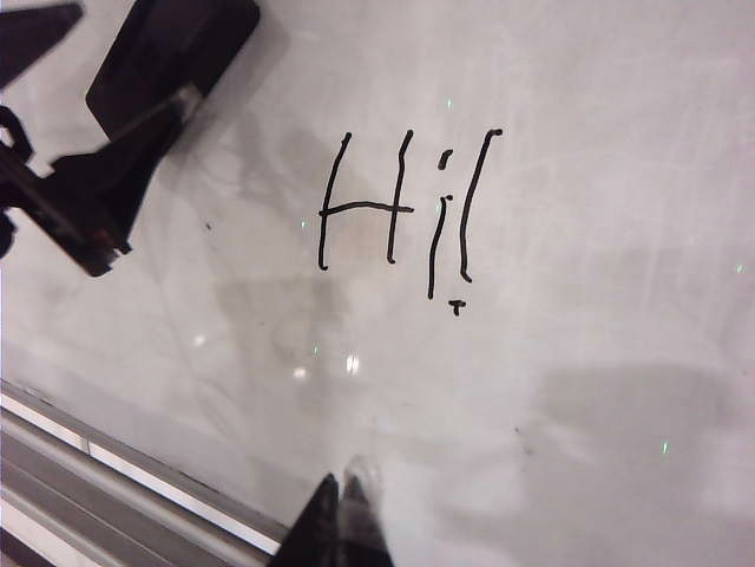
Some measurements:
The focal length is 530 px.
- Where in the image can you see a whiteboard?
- (589, 354)
